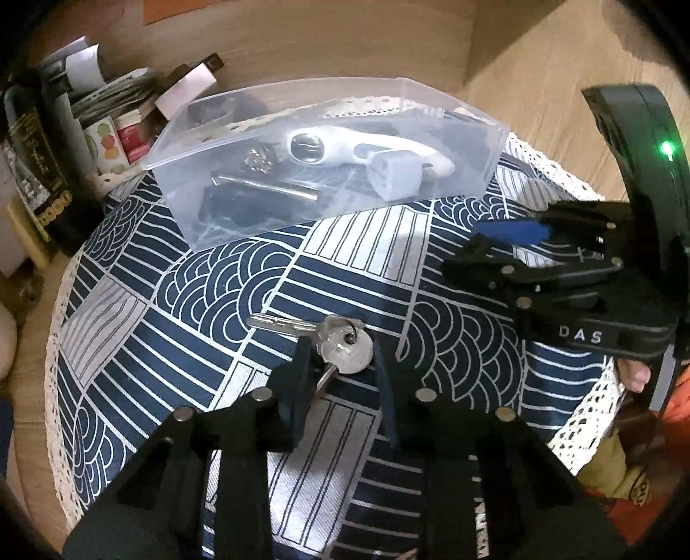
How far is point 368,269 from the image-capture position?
0.511 ft

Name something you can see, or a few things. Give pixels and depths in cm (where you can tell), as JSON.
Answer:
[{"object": "clear bin", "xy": [475, 124]}, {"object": "patterned cloth", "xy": [216, 302], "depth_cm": 13.6}, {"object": "keys", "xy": [345, 349], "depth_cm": 12.2}]

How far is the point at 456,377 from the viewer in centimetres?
11.6

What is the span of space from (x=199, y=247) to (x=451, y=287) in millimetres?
162

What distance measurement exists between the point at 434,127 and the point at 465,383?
0.15 metres

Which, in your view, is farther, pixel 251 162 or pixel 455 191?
pixel 455 191

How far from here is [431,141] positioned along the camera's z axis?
153 mm

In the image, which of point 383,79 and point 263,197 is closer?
point 263,197

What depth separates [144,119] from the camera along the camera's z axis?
0.601 feet

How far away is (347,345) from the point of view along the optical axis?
4.85 inches

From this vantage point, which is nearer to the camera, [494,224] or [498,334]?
[498,334]

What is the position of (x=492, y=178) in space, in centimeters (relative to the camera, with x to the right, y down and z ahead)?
(16.5, -11.1, 24.7)

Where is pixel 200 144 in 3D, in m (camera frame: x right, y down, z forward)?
(-0.071, -0.067, 0.105)

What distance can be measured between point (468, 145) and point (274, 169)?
0.461 ft

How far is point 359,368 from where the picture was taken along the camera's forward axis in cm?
11.7

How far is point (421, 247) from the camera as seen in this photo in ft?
0.55

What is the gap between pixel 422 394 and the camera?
7.8cm

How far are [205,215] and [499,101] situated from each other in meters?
0.47
